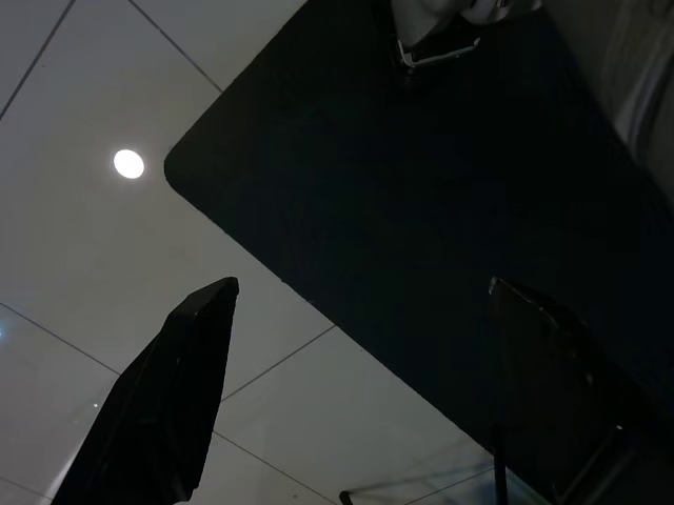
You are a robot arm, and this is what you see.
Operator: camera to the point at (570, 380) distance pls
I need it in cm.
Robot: 7.6
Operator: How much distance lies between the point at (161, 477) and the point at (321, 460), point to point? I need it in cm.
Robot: 99.0
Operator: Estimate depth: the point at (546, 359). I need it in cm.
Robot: 8.4
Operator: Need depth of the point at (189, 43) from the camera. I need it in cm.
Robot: 56.6
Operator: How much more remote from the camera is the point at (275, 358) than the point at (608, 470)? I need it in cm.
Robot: 76.1
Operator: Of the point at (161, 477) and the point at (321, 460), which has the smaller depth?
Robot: point at (161, 477)
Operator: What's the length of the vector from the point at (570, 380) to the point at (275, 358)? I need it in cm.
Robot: 79.2
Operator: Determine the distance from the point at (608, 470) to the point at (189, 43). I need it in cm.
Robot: 63.5
